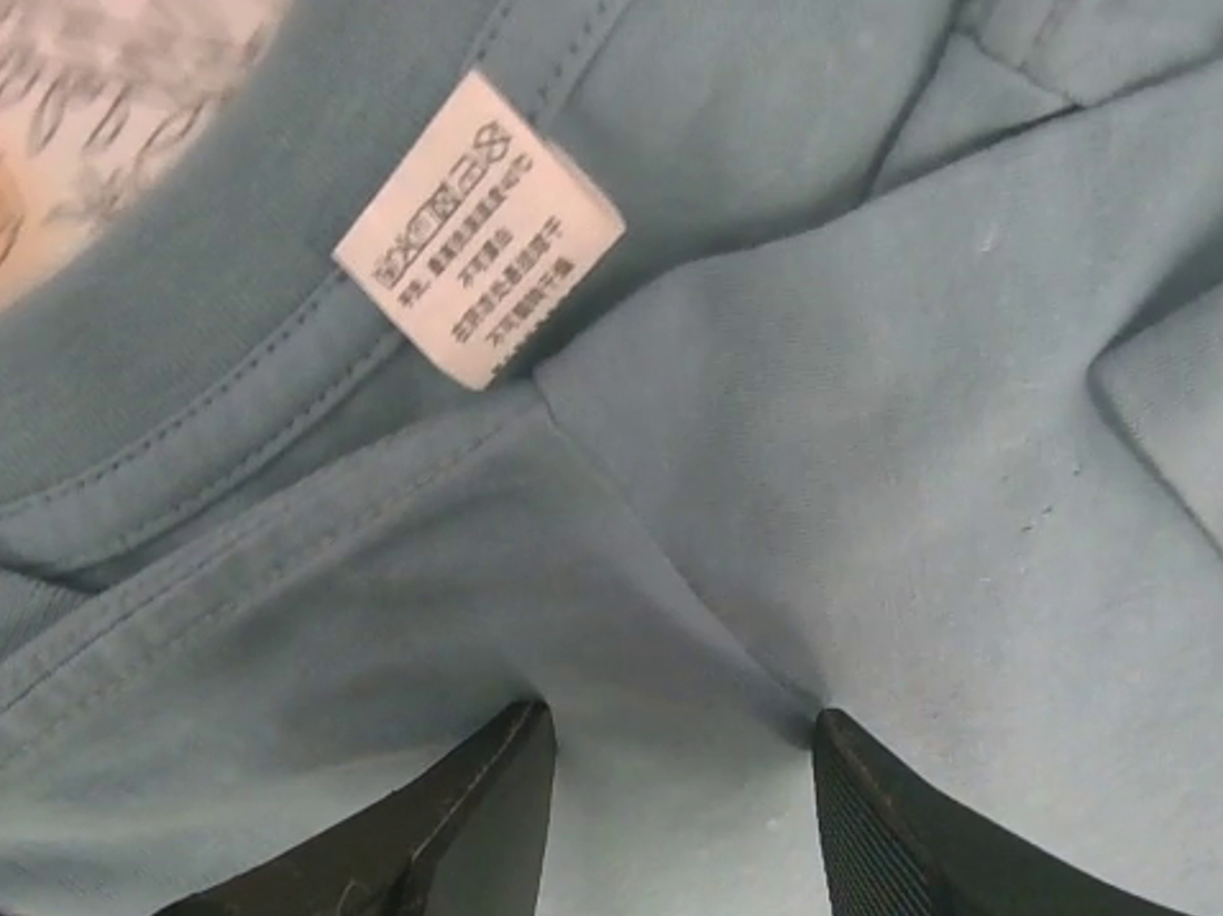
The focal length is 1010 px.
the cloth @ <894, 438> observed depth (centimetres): 13.0
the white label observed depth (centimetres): 10.7
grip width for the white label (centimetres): 2.5
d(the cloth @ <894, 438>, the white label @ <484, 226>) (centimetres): 5.7
